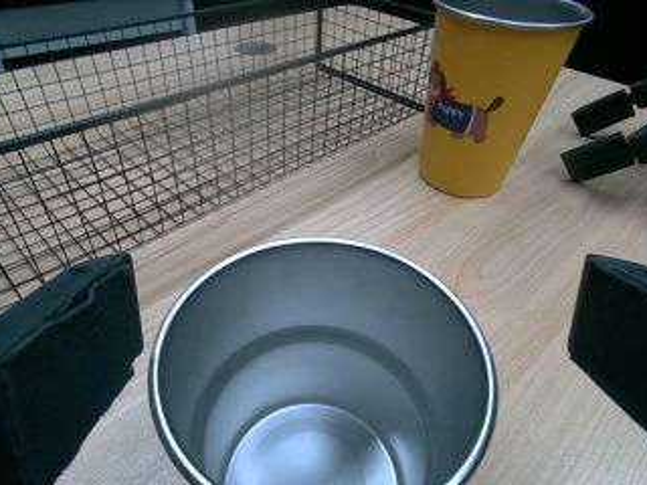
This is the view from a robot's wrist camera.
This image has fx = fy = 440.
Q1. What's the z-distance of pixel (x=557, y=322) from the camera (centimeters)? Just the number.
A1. 22.3

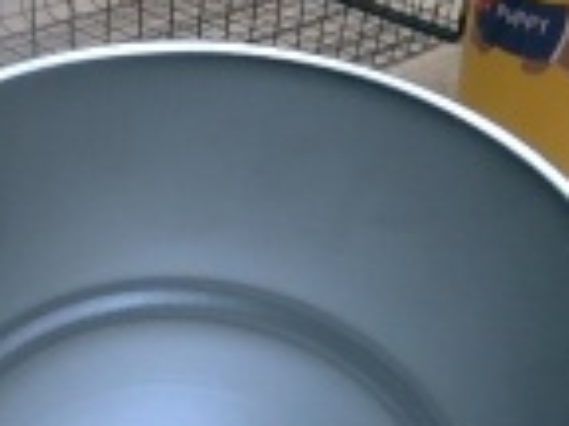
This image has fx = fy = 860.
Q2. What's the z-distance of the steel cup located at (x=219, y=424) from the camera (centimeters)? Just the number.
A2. 12.8

